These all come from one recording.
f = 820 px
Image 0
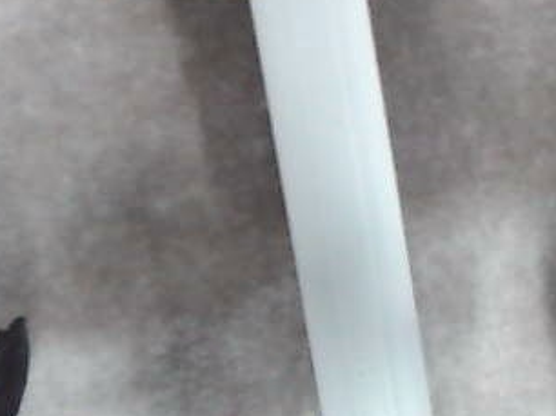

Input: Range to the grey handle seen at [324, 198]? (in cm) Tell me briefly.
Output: About 12 cm from the camera.
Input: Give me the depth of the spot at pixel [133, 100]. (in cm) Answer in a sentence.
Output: The camera is 15 cm from the spot at pixel [133, 100].
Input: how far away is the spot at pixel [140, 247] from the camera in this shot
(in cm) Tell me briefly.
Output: 15 cm, roughly.
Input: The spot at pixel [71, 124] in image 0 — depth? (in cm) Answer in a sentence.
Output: It's about 15 cm away.
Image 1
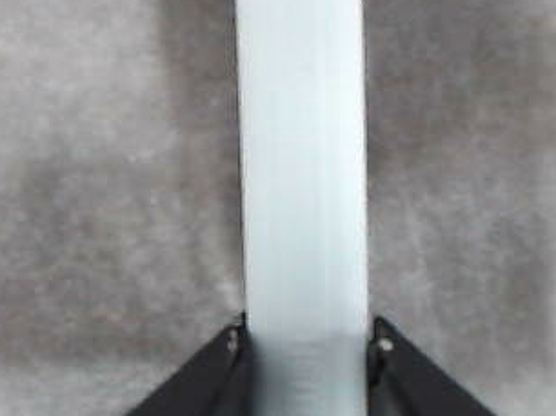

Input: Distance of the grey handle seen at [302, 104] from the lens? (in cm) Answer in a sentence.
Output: The depth is 11 cm.
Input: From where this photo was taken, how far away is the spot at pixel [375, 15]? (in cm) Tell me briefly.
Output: Looks like 14 cm.
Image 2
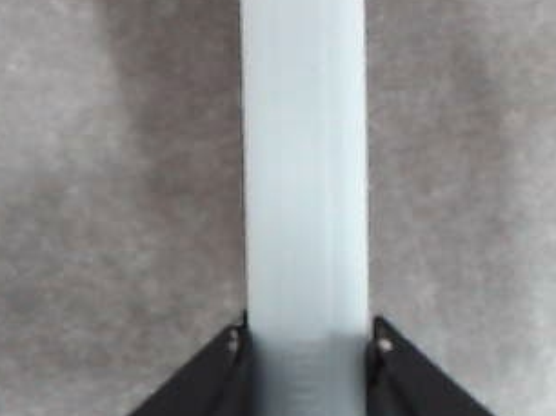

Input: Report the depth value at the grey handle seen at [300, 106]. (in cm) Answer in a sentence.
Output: It's about 11 cm away.
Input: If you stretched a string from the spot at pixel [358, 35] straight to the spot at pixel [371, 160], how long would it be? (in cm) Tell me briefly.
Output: ~6 cm
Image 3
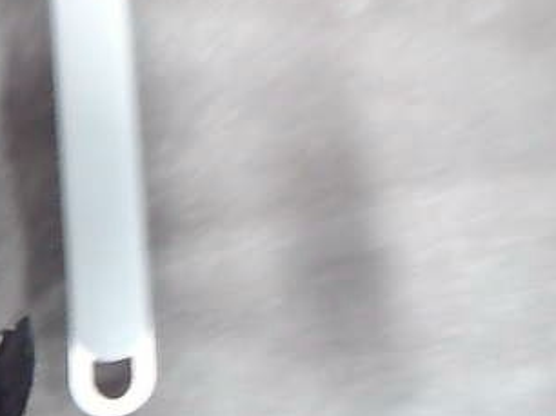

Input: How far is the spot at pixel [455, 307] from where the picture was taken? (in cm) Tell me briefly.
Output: About 25 cm from the camera.
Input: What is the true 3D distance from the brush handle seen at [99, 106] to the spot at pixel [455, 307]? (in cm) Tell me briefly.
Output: Close to 12 cm.
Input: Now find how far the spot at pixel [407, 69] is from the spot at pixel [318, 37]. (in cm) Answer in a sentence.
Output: My estimate is 3 cm.
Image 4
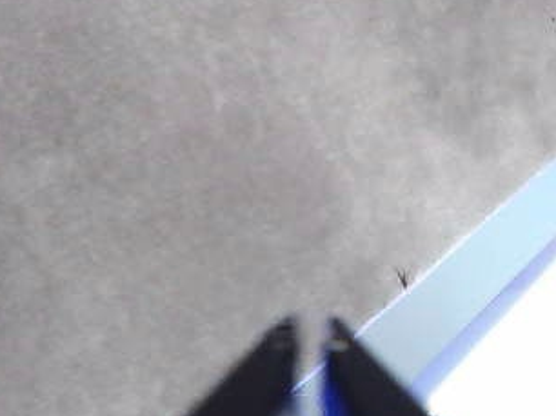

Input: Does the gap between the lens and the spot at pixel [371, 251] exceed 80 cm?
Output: no
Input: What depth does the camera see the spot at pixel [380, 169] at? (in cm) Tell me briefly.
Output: 38 cm.
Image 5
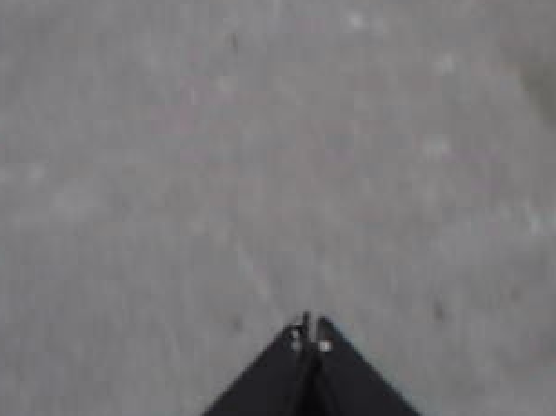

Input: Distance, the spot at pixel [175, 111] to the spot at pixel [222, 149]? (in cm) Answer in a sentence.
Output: It's about 5 cm.
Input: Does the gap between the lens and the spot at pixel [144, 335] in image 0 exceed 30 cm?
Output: no
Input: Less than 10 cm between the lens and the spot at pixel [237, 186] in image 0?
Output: no
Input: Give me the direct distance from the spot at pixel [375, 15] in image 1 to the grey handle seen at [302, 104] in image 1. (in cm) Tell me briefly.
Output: roughly 4 cm
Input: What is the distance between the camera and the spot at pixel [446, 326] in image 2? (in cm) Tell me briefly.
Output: Roughly 18 cm from the viewpoint.
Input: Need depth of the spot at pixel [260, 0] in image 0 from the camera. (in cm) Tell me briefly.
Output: Approximately 12 cm.
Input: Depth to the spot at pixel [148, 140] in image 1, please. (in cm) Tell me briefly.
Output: 14 cm from the camera.
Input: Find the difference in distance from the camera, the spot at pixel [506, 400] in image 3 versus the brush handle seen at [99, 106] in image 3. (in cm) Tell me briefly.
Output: Around 3 cm, I think.
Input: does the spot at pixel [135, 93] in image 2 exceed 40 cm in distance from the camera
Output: no
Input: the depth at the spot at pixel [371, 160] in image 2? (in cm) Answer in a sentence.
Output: I'd say 18 cm.
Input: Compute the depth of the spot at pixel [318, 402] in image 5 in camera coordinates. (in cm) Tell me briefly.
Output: About 11 cm from the camera.
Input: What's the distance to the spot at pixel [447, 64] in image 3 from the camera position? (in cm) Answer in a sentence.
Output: The depth is 27 cm.
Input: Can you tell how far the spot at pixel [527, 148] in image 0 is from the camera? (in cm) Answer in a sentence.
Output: It's roughly 15 cm from the lens.
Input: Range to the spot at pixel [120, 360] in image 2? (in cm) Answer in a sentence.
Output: The spot at pixel [120, 360] in image 2 sits about 17 cm away.
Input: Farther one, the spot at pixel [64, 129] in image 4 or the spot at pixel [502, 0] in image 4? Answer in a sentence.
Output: The spot at pixel [502, 0] in image 4 sits farther back.
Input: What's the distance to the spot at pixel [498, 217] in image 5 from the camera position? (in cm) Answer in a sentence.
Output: I'd estimate 33 cm.
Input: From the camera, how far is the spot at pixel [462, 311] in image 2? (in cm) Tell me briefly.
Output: Around 18 cm.
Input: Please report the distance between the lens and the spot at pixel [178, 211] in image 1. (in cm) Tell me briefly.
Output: 14 cm or so.
